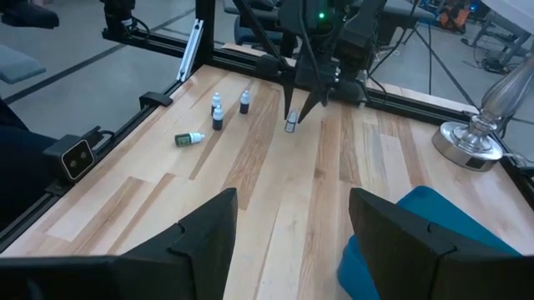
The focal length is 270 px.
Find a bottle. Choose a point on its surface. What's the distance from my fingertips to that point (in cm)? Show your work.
Where the fingertips would meet: at (293, 197), depth ≈ 10.9 cm
Bottle: at (188, 138), depth ≈ 45.2 cm
Ahead = object depth - fingertip depth = 45.2 - 10.9 = 34.3 cm
Right of the fingertips ≈ -14.3 cm
Down from the fingertips ≈ -4.0 cm
Straight-line distance = √(ahead² + right² + down²) = √(34.3² + (-14.3)² + (-4.0)²) = 37.4 cm
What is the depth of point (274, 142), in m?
0.508
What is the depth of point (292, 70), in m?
0.480
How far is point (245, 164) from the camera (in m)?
0.451
